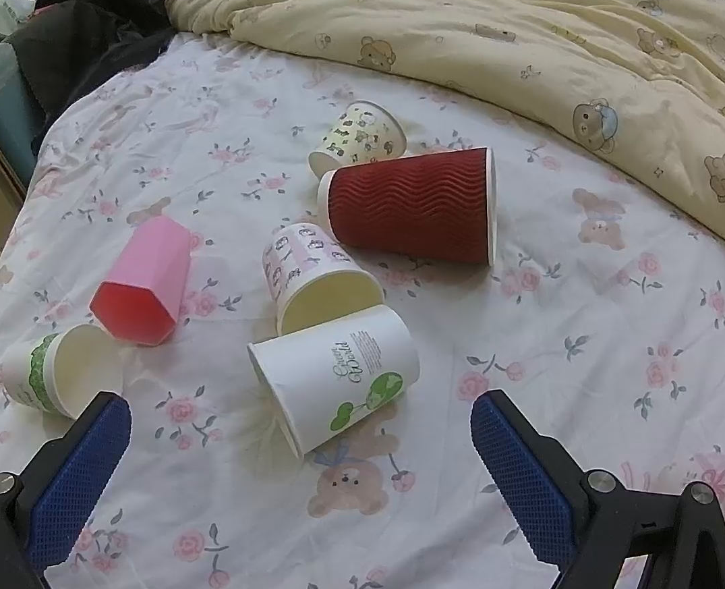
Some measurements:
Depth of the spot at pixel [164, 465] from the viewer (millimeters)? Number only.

232

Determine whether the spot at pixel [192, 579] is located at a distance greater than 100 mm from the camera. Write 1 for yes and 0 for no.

1

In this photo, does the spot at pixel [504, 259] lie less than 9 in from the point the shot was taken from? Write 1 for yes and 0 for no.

0

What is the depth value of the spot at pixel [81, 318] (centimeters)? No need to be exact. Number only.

31

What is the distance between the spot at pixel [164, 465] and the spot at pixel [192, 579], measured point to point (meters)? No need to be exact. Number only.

0.08

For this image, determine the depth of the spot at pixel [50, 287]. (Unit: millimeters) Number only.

325

